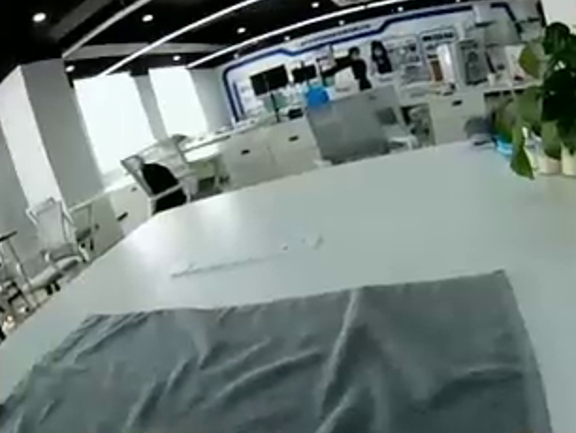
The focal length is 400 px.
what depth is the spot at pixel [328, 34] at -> 6446 millimeters
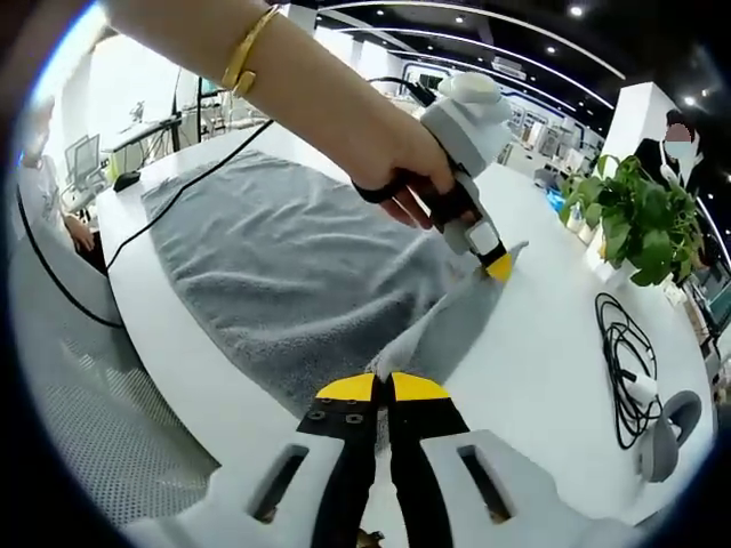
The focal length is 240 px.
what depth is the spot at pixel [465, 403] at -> 171 millimeters
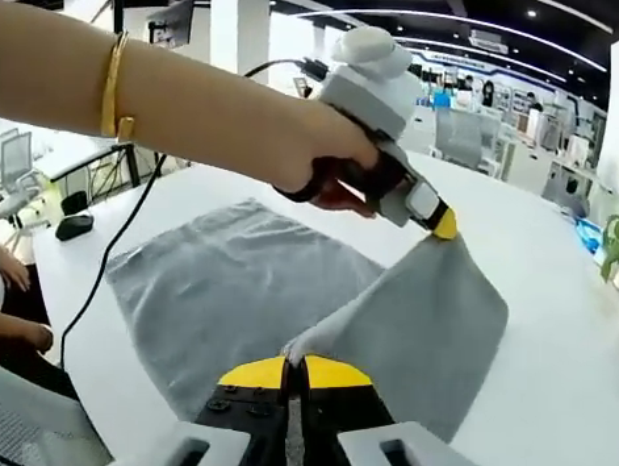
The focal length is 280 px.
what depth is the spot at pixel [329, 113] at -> 166 millimeters
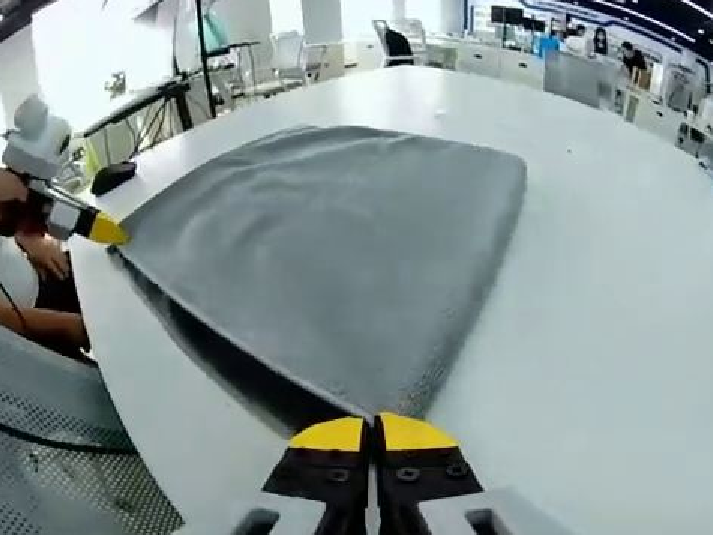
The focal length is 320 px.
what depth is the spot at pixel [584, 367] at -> 147 millimeters
